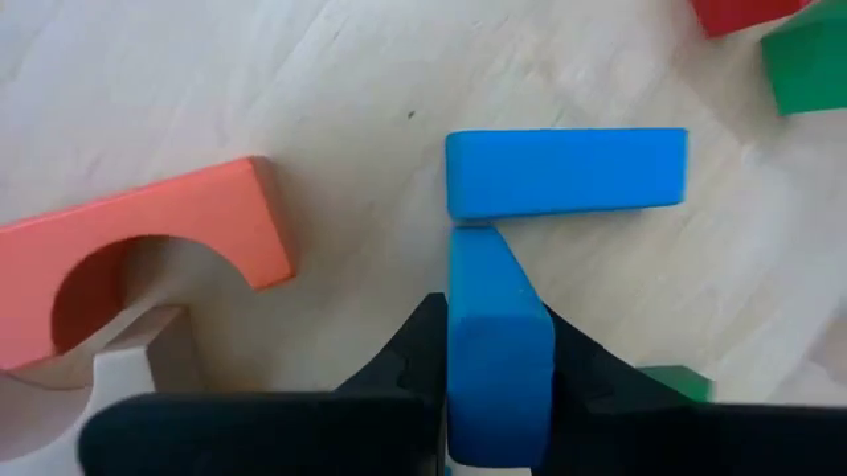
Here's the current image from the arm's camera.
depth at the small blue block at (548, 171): 11.9 cm
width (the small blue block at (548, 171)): 2.3 cm
